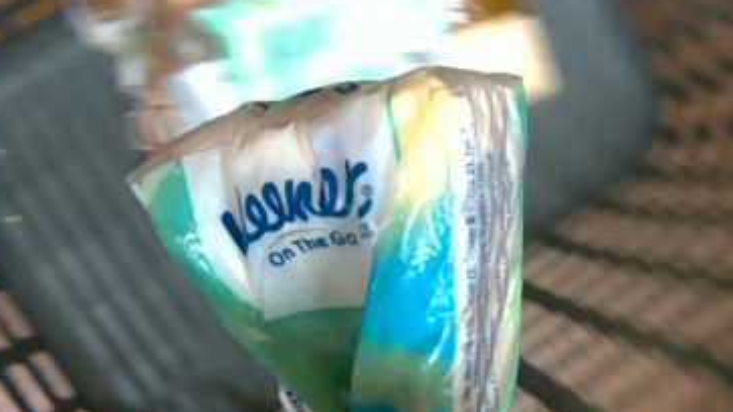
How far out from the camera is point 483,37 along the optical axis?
36.1 centimetres

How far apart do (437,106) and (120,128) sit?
0.304 meters

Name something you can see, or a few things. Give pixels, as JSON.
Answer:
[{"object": "tissue pack", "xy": [376, 275]}]

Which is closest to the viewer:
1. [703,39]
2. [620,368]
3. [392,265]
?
[392,265]

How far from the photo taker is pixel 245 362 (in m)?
0.353

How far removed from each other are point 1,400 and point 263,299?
0.791ft

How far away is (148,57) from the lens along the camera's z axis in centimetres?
31.8

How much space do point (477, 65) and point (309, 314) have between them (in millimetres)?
295

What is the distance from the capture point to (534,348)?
0.835 ft

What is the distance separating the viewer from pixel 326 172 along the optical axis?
8.2 cm

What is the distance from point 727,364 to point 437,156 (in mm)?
148

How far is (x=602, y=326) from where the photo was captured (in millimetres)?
241

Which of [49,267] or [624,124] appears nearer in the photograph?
[49,267]

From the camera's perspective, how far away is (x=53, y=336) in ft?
1.089

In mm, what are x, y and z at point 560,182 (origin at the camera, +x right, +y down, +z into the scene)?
(111, -13, 373)

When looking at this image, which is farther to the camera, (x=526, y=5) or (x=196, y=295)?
(x=526, y=5)

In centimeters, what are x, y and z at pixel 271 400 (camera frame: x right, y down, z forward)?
(-5.1, 10.5, 34.9)

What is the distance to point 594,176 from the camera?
0.374 metres
